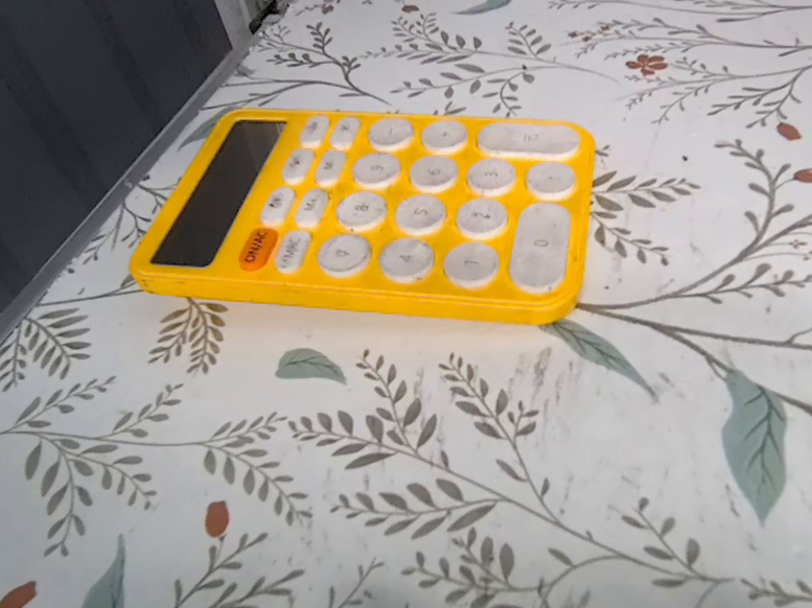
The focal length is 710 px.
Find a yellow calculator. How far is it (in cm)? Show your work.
Pixel: (324, 208)
Opposite edges: (173, 193), (587, 226)
Size in pixels = √((587 - 173)² + (226 - 193)²) = 415 px
Physical size ≈ 14.0 cm
Depth = focal length × physical size / size in pixels = 710 × 14.0 / 415 = 24.0 cm
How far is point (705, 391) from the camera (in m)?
0.18
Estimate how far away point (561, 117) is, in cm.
27.0
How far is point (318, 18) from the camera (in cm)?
34.8
